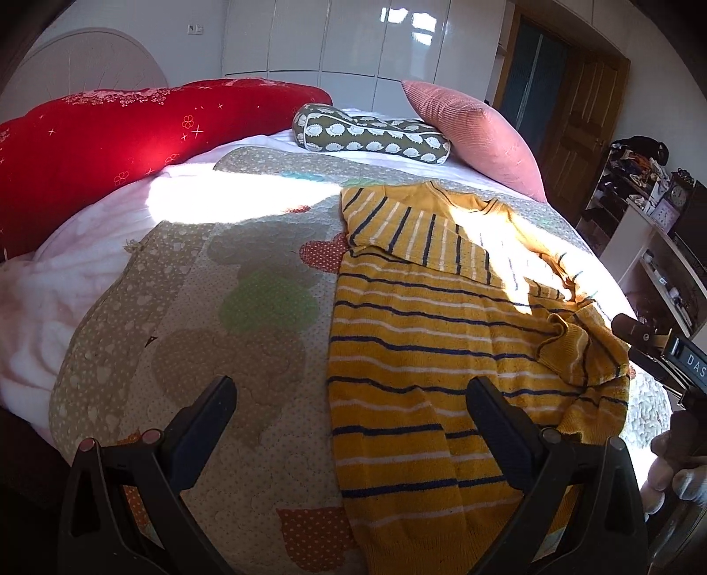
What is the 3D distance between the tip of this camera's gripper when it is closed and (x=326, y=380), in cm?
7.8

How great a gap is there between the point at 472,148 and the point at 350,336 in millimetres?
577

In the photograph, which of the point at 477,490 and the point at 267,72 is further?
the point at 267,72

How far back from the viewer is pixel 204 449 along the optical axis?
0.07 meters

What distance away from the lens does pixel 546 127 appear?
2.04 metres

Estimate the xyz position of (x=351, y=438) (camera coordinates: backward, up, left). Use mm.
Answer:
(-154, -87, 0)

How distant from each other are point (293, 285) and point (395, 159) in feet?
1.66

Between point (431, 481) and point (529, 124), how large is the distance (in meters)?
3.49

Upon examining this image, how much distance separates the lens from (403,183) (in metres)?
0.48

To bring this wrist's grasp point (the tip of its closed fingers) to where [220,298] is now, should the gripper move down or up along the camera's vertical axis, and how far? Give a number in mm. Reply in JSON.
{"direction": "up", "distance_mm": 34}

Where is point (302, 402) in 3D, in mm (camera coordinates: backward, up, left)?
(-183, -75, 35)

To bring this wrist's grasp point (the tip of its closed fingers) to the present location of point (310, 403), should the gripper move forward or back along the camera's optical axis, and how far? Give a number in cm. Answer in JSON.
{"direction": "forward", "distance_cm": 5.3}

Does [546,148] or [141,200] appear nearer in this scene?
[141,200]

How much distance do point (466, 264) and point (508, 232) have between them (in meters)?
0.16

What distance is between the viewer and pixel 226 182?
0.41 metres

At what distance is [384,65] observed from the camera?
1.42 meters

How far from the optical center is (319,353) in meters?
0.22

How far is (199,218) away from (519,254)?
18.80 inches

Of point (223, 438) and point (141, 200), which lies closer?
point (223, 438)

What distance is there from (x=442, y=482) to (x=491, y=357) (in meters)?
0.13

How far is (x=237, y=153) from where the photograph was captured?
47.2 centimetres

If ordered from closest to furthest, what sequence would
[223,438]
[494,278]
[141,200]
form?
[223,438] → [494,278] → [141,200]

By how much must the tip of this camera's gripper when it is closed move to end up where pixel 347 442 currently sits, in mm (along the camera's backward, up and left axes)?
(-22, -55, 2)

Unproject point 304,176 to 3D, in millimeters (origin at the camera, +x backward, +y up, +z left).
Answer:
(-454, 220, 86)

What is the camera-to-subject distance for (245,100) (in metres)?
0.53

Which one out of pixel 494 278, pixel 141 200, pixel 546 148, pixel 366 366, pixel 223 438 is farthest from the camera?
pixel 546 148

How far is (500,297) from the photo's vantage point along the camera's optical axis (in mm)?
288
